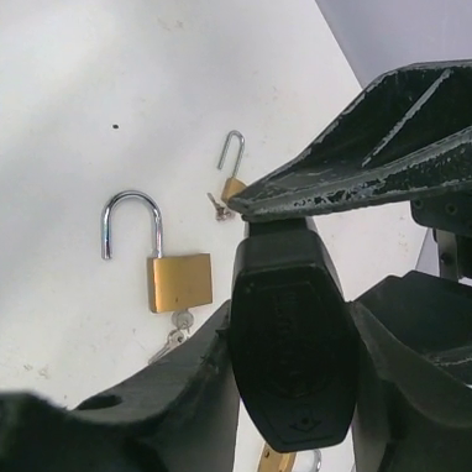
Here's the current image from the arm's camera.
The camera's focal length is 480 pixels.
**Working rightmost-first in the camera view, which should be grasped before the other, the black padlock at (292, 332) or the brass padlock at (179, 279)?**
the black padlock

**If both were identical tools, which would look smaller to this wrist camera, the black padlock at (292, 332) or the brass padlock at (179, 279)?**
the brass padlock

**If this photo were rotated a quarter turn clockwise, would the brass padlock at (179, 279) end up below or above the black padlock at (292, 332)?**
above

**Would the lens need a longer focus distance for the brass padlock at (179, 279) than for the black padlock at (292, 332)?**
yes

